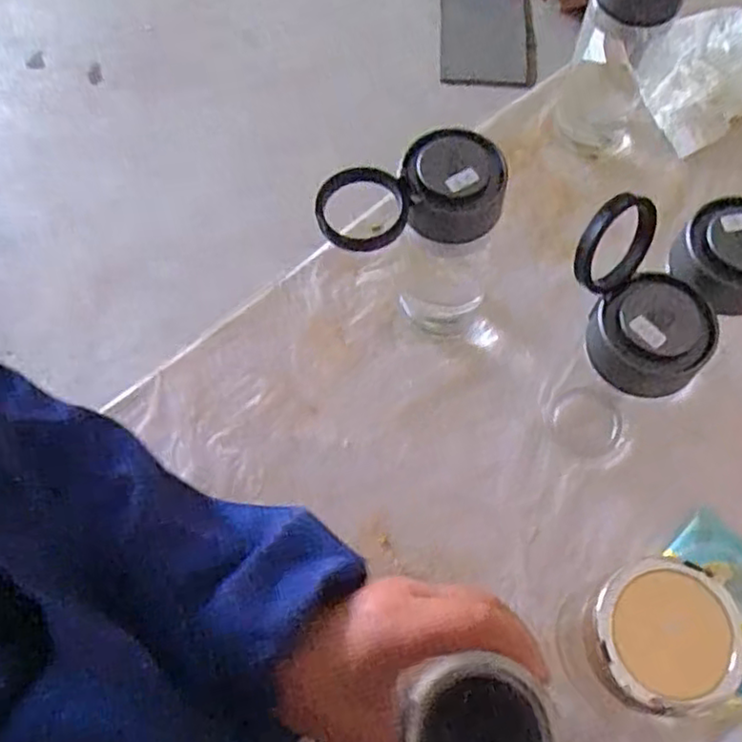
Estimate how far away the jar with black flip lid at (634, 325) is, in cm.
43.8
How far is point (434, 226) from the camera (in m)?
0.458
